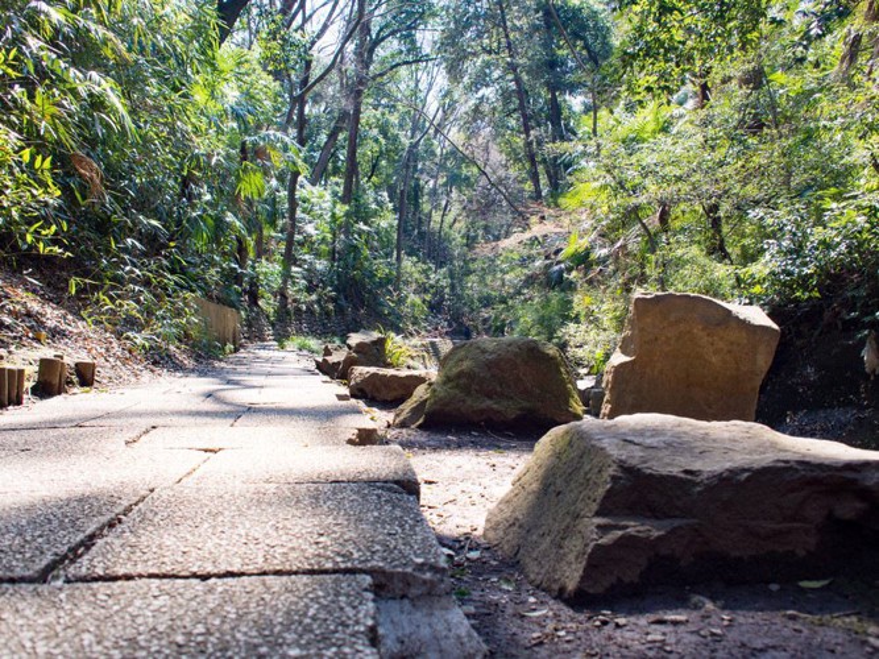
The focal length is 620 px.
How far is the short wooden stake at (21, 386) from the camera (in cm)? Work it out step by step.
Edges: (21, 367), (20, 405)
Actual size ≈ 21.0 cm
Size in the image = sqrt((21 - 20)^2 + (405 - 367)^2) = 38 px
Depth = focal length * actual size / size in the image = 620 * 21.0 / 38 = 342.6 cm
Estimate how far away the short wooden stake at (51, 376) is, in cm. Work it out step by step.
Edges: (51, 357), (51, 396)
Actual size ≈ 24.3 cm
Size in the image = 396 - 357 = 39 px
Depth = focal length * actual size / size in the image = 620 * 24.3 / 39 = 386.3 cm
